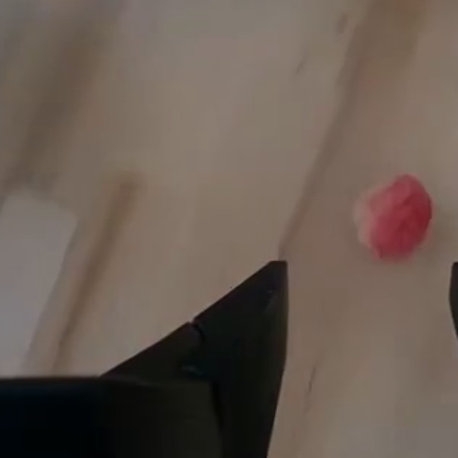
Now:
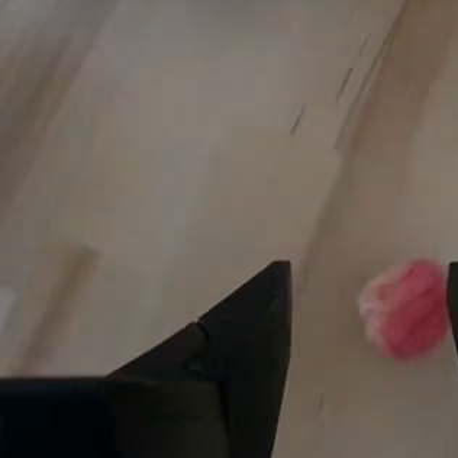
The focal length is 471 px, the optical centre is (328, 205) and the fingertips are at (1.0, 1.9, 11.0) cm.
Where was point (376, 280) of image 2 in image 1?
[368, 193]
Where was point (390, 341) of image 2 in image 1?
[377, 242]
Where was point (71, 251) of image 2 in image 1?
[122, 175]
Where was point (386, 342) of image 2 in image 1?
[373, 243]
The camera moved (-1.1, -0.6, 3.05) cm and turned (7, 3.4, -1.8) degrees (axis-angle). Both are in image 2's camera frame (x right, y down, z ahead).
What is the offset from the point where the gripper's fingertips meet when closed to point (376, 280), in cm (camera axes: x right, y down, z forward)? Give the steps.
In image 1: (368, 193)
Lens distortion: small
Without the rotation = (368, 193) rotated by (-7, -3.4, 1.8) degrees = (339, 251)
Shift in x = 339 - 376 = -37 px
Pixels from centre = 339 - 328 = 11 px
Depth = (focal length * move right - pixels from centre * move ahead) / shift = (471 * (-1.1) - 11 * 3.05) / (-37) = (-518.1 - 33.55) / (-37) = -551.65 / (-37) = 14.9 cm
Right of the camera = (x - centre x) * depth / focal length = (376 - 328) * 14.9 / 471 = 1.5 cm
Down from the camera = (y - centre y) * depth / focal length = (280 - 205) * 14.9 / 471 = 2.4 cm
Offset = (right, down, depth) - fingertips = (1.5, 2.4, 14.9) - (1.0, 1.9, 11.0) = (0.5, 0.5, 3.9) cm
Between the fingers? no
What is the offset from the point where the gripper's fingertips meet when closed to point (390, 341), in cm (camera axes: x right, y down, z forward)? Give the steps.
In image 1: (377, 242)
Lens distortion: small
Without the rotation = (377, 242) rotated by (-7, -3.4, 1.8) degrees = (347, 302)
Shift in x = 347 - 390 = -43 px
Pixels from centre = 347 - 328 = 19 px
Depth = (focal length * move right - pixels from centre * move ahead) / shift = (471 * (-1.1) - 19 * 3.05) / (-43) = (-518.1 - 57.95) / (-43) = -576.05 / (-43) = 13.4 cm
Right of the camera = (x - centre x) * depth / focal length = (390 - 328) * 13.4 / 471 = 1.8 cm
Down from the camera = (y - centre y) * depth / focal length = (341 - 205) * 13.4 / 471 = 3.9 cm
Offset = (right, down, depth) - fingertips = (1.8, 3.9, 13.4) - (1.0, 1.9, 11.0) = (0.8, 2.0, 2.4) cm
Between the fingers? no
